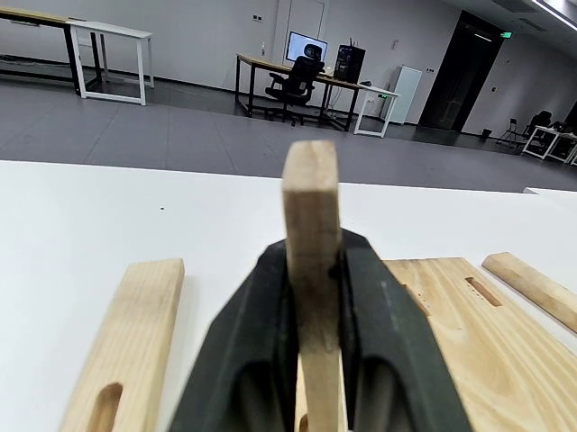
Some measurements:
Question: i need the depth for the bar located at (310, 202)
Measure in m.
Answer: 0.063 metres

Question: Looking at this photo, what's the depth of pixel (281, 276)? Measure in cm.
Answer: 6.9 centimetres

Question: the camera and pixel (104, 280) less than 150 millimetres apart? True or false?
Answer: False

